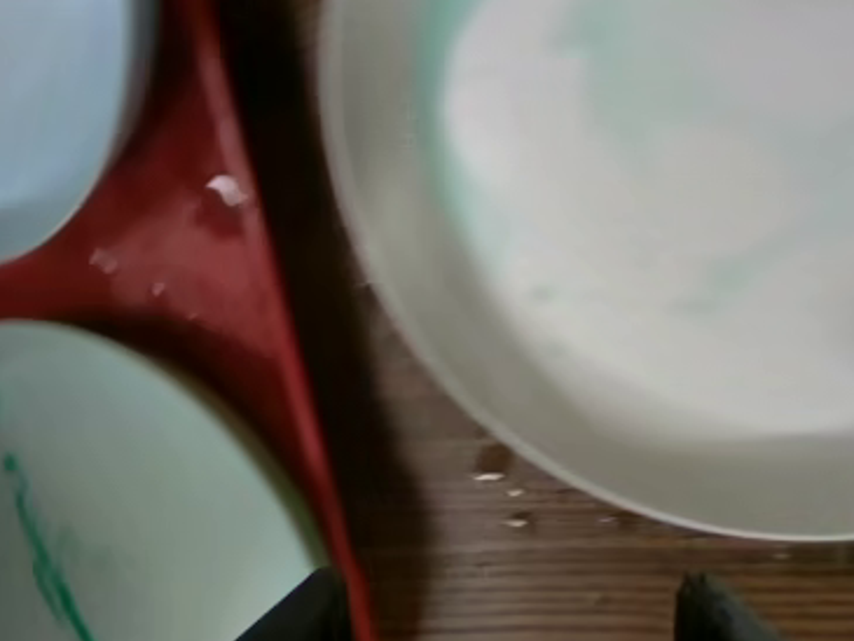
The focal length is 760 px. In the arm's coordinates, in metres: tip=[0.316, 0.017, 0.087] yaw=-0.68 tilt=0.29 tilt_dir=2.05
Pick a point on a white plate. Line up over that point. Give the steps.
White plate: at (803, 169)
Going straight down, the gripper lands at: (619, 359)
Gap right in the picture: about 0.037 m
Gap up in the picture: about 0.045 m
Picture right, in the arm's axes = (cos(yaw), sin(yaw)) = (cos(-0.68), sin(-0.68)) = (0.778, -0.629)
Picture up, in the arm's axes = (-sin(yaw), cos(yaw)) = (0.629, 0.778)
Move = gap right * picture right + gap up * picture up = 0.037 * (0.778, -0.629) + 0.045 * (0.629, 0.778) = (0.057, 0.012) m
New position = tip + move = (0.316, 0.017) + (0.057, 0.012) = (0.373, 0.029) m
Distance to move = sqrt(0.057^2 + 0.012^2) = 0.058 m
Lined up before moving (within 0.02 m)? 0.058 >= 0.02, so no
